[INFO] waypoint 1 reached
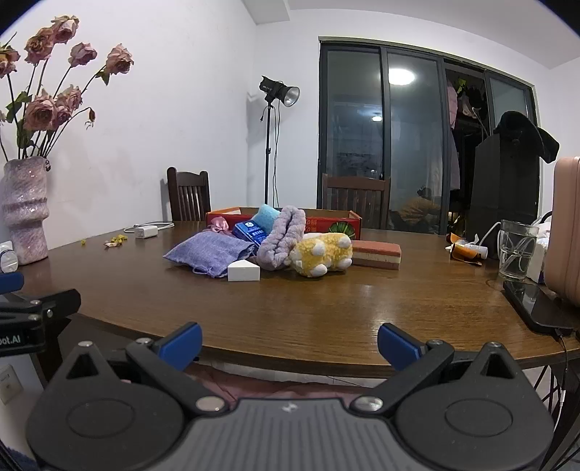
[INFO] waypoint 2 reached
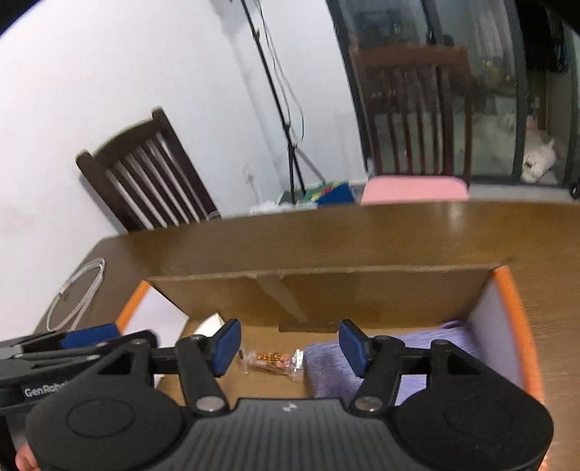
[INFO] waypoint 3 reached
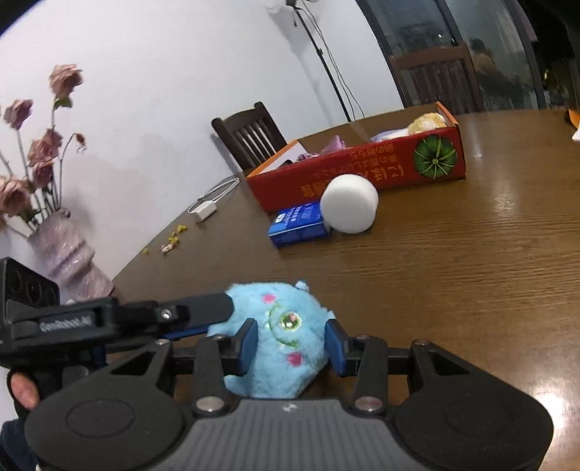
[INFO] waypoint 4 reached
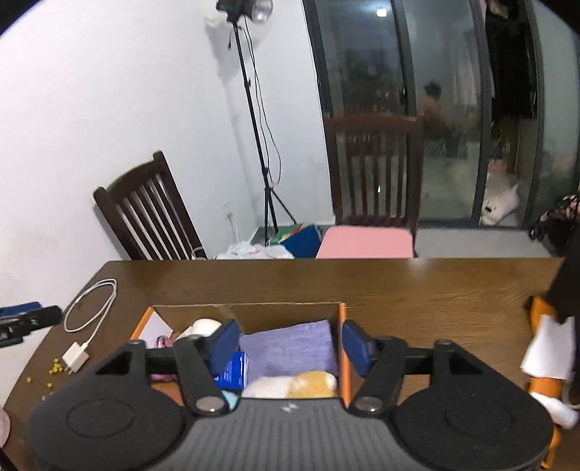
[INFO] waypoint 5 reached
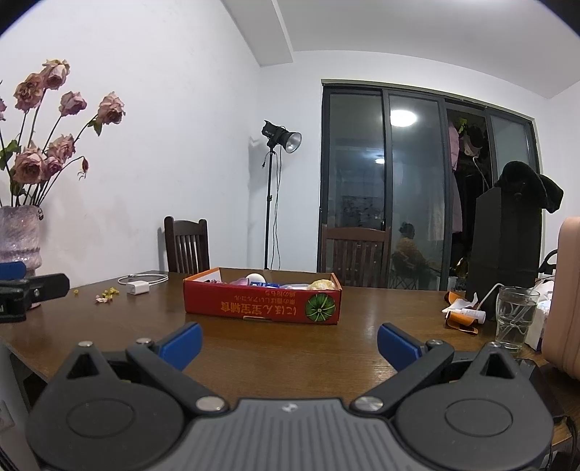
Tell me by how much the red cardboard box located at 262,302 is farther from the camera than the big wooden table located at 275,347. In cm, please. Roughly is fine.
approx. 12 centimetres

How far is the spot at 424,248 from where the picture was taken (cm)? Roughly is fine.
approx. 221 centimetres

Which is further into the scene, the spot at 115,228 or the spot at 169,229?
the spot at 169,229

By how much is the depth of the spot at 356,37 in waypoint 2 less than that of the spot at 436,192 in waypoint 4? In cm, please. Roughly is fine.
67 centimetres

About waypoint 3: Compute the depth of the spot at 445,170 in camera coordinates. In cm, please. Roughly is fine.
approx. 28 centimetres

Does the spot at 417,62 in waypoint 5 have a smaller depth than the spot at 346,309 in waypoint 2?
nope

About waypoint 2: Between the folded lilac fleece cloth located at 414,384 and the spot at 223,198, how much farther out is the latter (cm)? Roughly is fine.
approx. 107 centimetres

